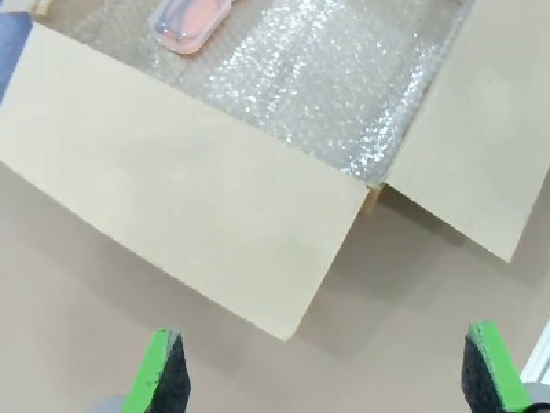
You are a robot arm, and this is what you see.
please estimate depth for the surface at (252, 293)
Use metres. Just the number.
0.362
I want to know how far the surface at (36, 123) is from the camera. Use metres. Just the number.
0.403
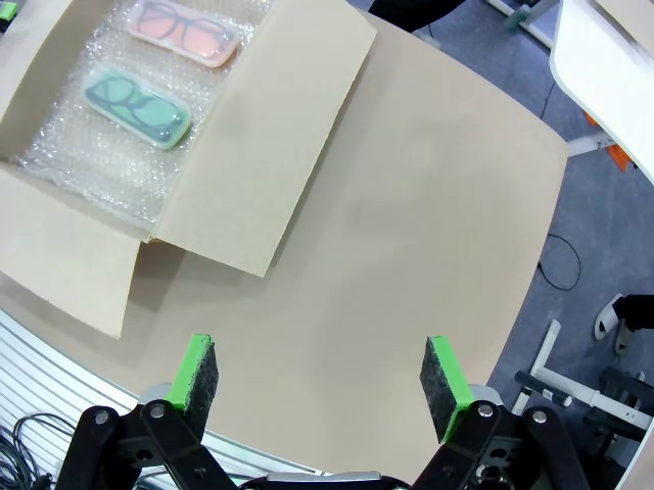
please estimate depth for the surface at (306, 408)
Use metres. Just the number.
0.443
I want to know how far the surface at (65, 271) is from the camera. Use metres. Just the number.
0.315
